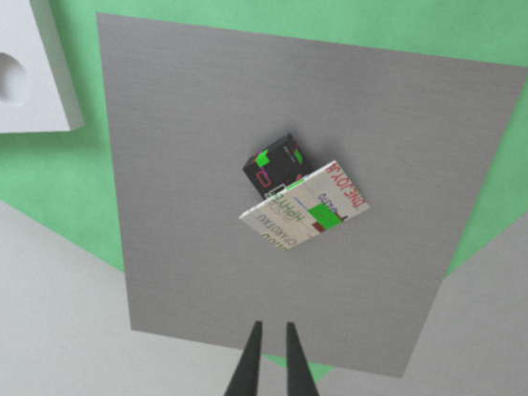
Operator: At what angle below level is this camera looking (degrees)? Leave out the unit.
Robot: 65
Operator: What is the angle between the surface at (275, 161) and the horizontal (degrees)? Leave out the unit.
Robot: 0
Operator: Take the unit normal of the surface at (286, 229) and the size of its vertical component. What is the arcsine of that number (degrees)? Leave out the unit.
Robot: 61
